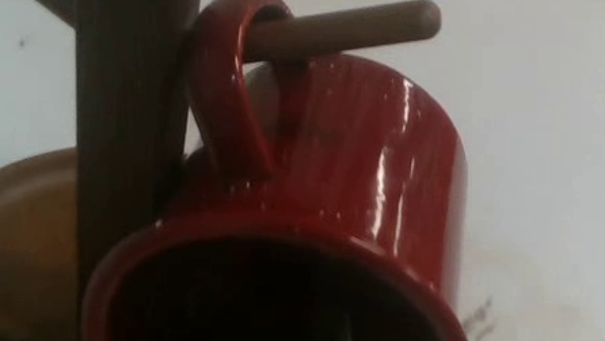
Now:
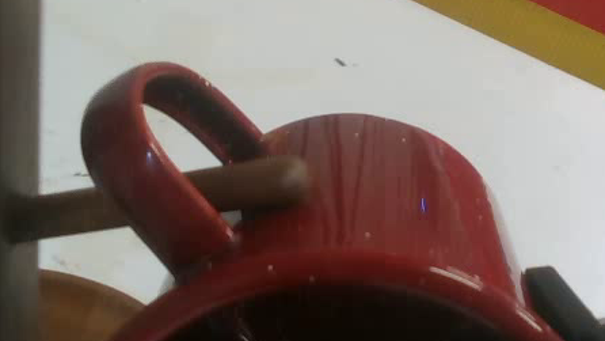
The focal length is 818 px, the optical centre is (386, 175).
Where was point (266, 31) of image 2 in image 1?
out of view
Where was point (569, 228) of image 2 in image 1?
out of view
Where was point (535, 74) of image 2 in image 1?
[603, 3]
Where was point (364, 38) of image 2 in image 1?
out of view
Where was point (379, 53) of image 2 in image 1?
out of view
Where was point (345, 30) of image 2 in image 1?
out of view
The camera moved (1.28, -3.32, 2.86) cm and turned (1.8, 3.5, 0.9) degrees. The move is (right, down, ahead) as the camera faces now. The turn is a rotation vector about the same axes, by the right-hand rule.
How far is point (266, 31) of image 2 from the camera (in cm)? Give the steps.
Match in image 1: out of view, so can't triangulate
Depth by eye ≈ 48.6 cm
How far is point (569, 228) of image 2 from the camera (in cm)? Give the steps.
Match in image 1: out of view, so can't triangulate
Depth by eye ≈ 44.3 cm
